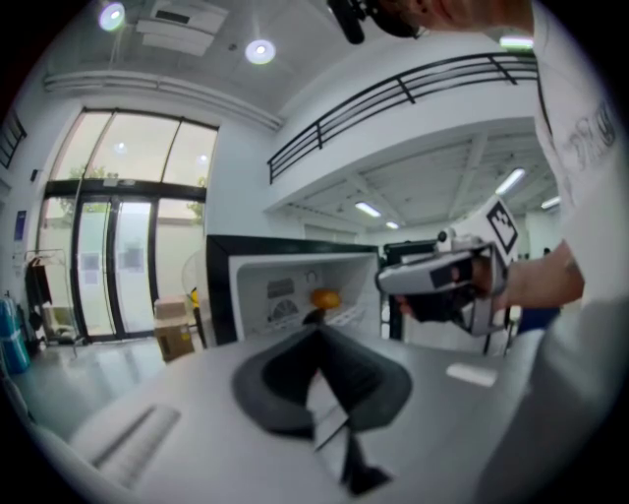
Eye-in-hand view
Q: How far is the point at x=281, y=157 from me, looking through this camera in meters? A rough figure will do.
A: 2.9
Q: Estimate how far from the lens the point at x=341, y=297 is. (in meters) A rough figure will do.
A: 0.5
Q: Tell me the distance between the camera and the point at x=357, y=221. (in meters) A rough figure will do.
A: 5.2
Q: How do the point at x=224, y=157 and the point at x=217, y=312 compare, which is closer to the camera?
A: point at x=217, y=312
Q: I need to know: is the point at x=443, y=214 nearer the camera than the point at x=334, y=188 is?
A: no
